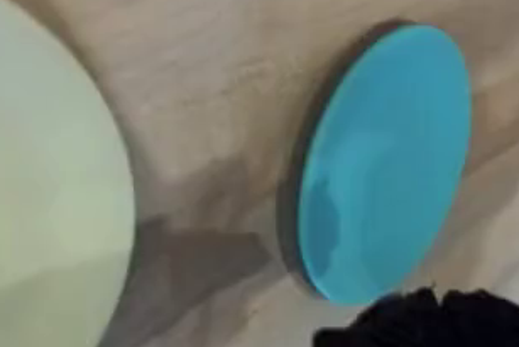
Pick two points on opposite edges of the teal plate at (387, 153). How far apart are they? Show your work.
Real size ~ 11.4 cm
Edge pixels: (341, 304), (426, 26)
Size in pixels = sqrt((426 - 341)**2 + (304 - 26)**2) = 291 px
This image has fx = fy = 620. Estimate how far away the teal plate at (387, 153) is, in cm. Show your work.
Distance from the camera = focal length * real size / size in pixels = 620 * 11.4 / 291 = 24.3 cm
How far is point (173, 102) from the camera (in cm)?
16.8
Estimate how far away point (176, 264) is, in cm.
19.0
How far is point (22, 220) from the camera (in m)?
0.142
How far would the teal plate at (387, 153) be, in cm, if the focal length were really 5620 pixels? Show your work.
Distance from the camera = focal length * real size / size in pixels = 5620 * 11.4 / 291 = 220.2 cm
